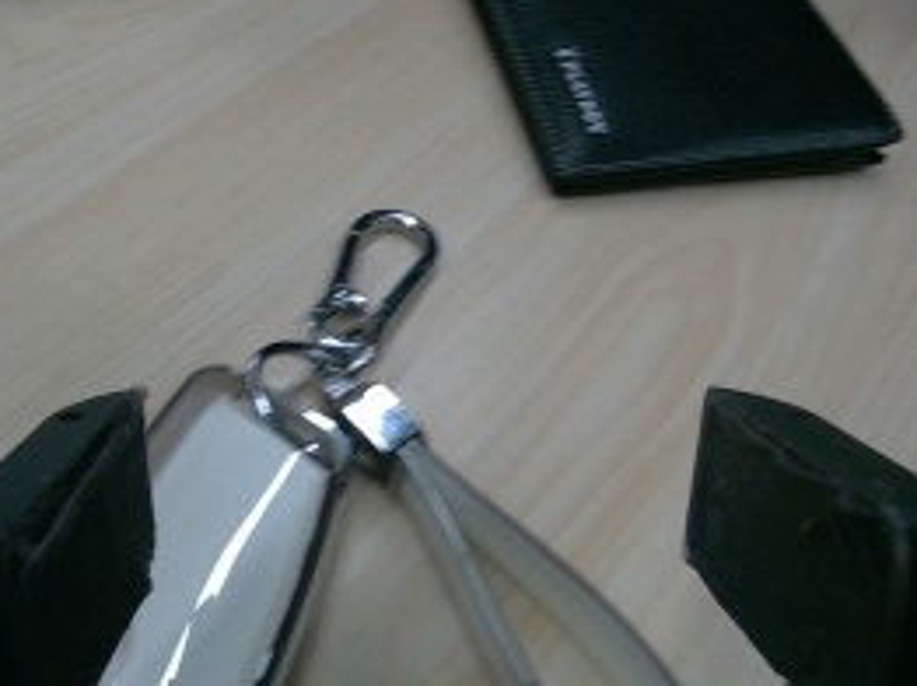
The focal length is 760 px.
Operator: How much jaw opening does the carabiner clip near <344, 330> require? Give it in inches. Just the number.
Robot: 0.6
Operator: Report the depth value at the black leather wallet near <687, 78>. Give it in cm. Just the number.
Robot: 20.6
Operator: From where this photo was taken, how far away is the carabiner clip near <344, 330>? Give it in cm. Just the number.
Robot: 16.4
